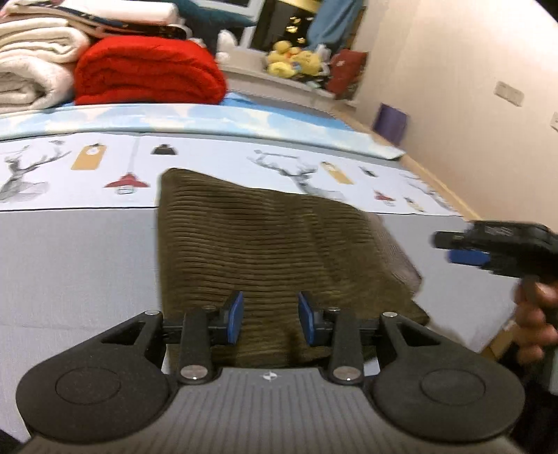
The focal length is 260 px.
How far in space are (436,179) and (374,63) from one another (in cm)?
100.9

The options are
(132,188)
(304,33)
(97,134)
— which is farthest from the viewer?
(304,33)

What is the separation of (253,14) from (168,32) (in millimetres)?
1472

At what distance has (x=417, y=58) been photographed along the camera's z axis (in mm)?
1234

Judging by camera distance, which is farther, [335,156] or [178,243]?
[335,156]

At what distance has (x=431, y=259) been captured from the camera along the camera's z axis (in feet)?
1.522

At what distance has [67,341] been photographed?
16.4cm

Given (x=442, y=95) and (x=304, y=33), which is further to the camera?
(x=304, y=33)

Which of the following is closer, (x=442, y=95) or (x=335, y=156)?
(x=335, y=156)

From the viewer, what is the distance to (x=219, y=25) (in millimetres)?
772

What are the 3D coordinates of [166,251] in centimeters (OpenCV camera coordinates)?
(-9.5, 1.7, 21.8)

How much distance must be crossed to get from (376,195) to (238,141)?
1.286 feet

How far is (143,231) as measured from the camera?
306 millimetres

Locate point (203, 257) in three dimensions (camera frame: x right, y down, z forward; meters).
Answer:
(-0.061, 0.022, 0.221)

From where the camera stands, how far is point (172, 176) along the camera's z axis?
275 mm

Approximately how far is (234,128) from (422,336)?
755mm

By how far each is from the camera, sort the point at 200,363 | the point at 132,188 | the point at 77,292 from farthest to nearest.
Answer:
the point at 132,188, the point at 77,292, the point at 200,363

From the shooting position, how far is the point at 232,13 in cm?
74.4

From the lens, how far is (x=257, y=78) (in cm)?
127.8

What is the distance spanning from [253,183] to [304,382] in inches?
18.02

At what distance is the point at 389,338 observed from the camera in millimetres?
77

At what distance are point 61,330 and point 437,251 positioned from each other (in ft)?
2.168

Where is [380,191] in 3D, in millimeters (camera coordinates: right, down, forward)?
(298, -115, 669)
